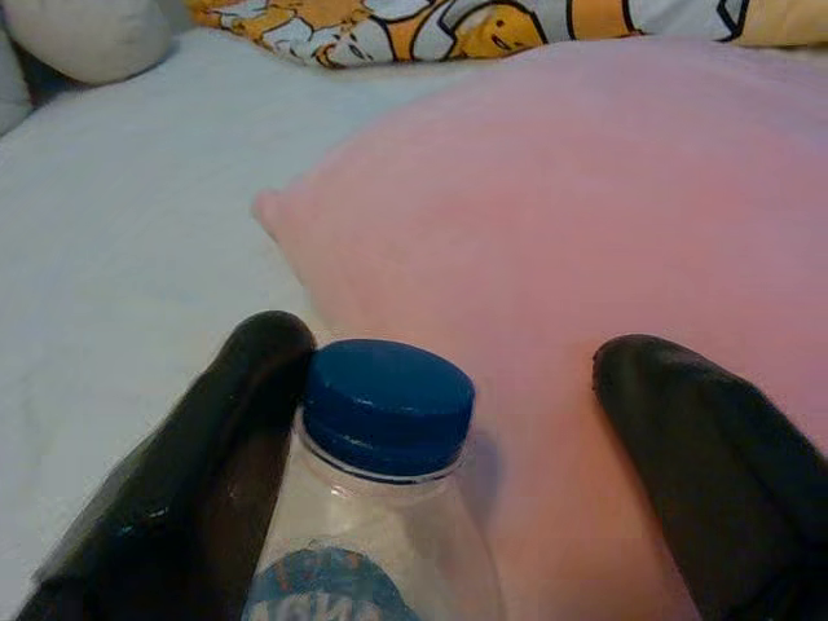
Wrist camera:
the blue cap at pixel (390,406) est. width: 2.9 cm
